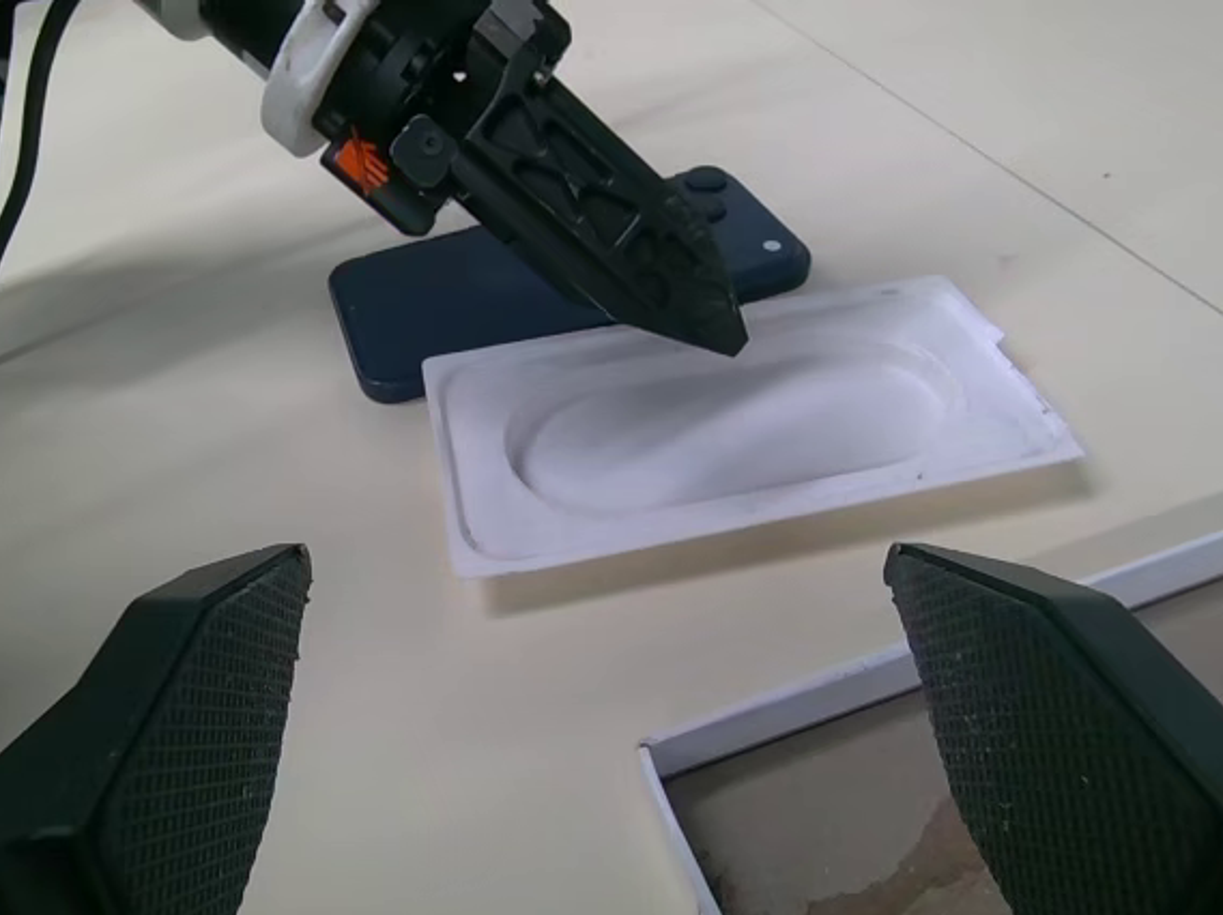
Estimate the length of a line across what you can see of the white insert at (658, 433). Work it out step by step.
True span ≈ 16.8 cm
Endpoints: (444, 470), (1018, 372)
Apparent span = √((1018 − 444)² + (470 − 372)²) = 582 px
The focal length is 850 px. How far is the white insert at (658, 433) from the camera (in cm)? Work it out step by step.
Distance from the camera = focal length × true span / apparent span = 850 × 16.8 / 582 = 24.5 cm
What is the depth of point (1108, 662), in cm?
6.7
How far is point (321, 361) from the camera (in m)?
0.280
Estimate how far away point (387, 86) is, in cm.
18.4
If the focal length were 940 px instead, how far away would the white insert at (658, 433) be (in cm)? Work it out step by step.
Distance from the camera = focal length × true span / apparent span = 940 × 16.8 / 582 = 27.1 cm
